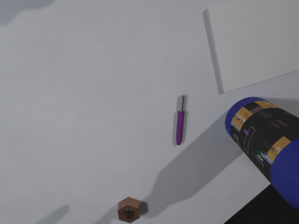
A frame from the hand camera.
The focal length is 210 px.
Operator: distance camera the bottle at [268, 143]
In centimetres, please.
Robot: 16.2 centimetres from the camera.
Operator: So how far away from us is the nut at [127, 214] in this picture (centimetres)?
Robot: Around 27.1 centimetres.
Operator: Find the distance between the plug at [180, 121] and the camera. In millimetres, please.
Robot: Around 228 millimetres.
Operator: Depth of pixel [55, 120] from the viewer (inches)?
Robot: Close to 9.0 inches.
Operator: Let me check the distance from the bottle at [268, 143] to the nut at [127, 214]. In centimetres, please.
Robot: The distance is about 19.2 centimetres.
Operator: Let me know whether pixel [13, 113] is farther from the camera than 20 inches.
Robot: No.
